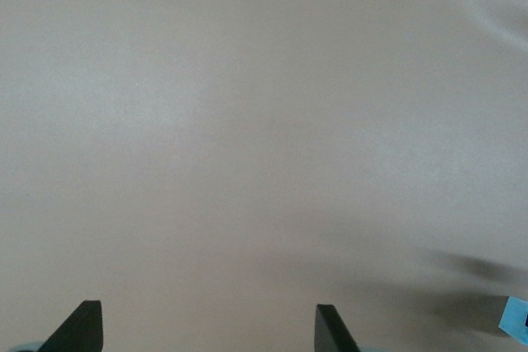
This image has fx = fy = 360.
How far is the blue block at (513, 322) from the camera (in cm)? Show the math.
Real size ~ 6.7 cm
Edge pixels: (513, 297), (513, 337)
Apparent size = 337 - 297 = 40 px
Depth = focal length * real size / apparent size = 360 * 6.7 / 40 = 60.3 cm
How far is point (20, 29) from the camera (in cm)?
61.0
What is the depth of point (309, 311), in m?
0.644
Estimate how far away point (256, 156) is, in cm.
62.3
